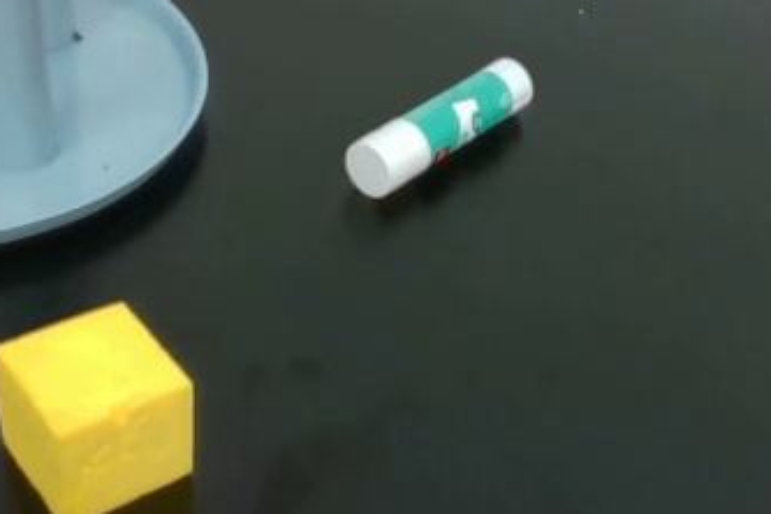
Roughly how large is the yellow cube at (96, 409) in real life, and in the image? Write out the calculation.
True size ~ 4.8 cm
Edge pixels: (59, 323), (136, 501)
Size in the image = sqrt((136 - 59)**2 + (501 - 323)**2) = 194 px
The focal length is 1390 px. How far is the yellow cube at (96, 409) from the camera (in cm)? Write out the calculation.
Depth = focal length * true size / size in the image = 1390 * 4.8 / 194 = 34.4 cm
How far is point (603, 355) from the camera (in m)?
0.420
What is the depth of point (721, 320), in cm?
44.1
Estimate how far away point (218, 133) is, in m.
0.477
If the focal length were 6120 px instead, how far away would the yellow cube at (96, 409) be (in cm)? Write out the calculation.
Depth = focal length * true size / size in the image = 6120 * 4.8 / 194 = 151.4 cm
